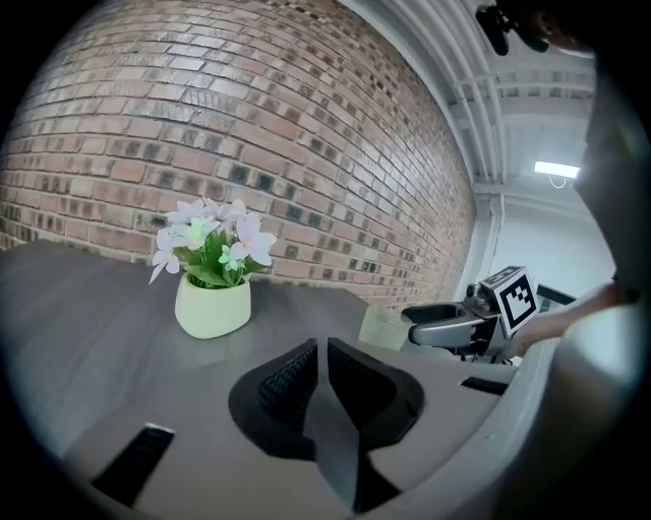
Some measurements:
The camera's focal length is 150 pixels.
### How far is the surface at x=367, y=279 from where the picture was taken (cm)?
74.2 centimetres.

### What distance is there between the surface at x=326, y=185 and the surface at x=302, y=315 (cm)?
41.9 centimetres.

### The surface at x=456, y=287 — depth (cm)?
222.5 centimetres.

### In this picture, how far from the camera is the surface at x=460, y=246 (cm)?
170.3 centimetres.

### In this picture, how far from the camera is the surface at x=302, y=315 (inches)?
13.8 inches.

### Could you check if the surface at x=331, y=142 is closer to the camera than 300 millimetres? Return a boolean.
False

